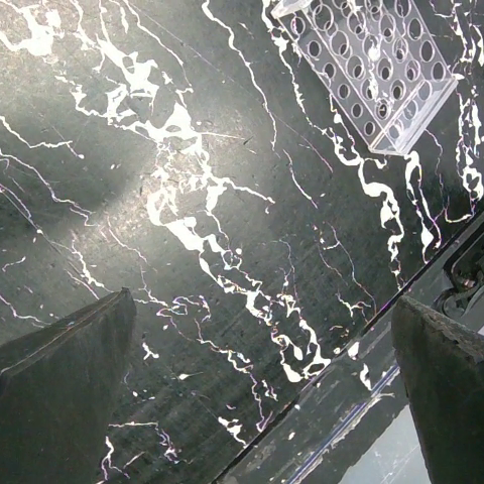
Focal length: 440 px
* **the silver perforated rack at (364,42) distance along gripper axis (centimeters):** 23
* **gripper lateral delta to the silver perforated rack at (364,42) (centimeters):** 7 to the right
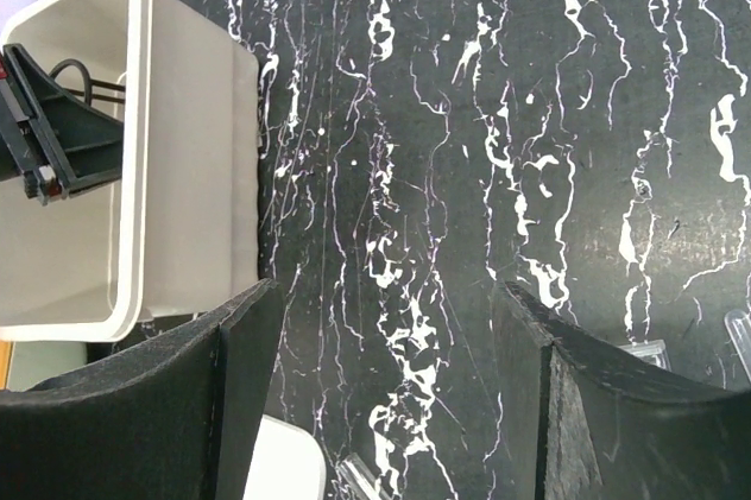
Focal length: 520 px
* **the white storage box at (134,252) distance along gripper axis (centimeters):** 13
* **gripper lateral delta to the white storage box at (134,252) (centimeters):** 17 to the left
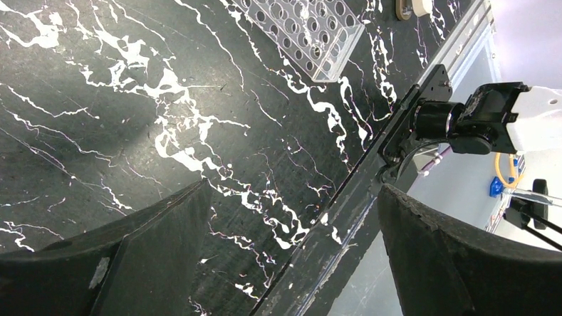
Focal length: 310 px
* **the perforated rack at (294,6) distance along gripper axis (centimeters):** 23
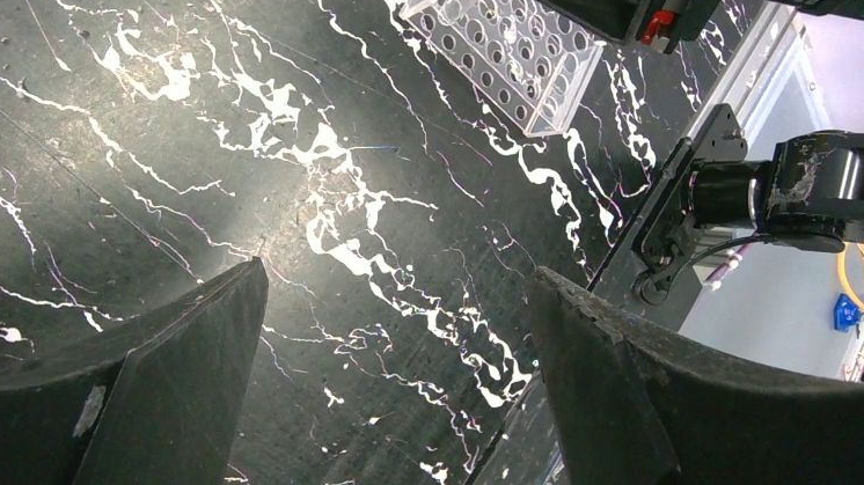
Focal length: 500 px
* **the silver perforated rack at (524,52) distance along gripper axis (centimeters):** 24
